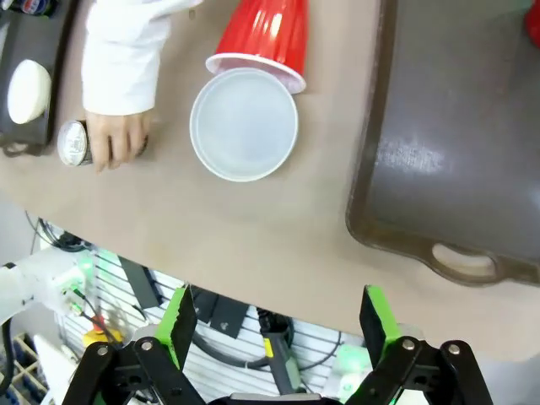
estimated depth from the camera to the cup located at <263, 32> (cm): 23.7
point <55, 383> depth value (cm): 78.2
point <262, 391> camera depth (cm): 58.4
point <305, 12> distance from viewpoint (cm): 25.7
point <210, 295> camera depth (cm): 55.2
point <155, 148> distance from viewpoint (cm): 37.3
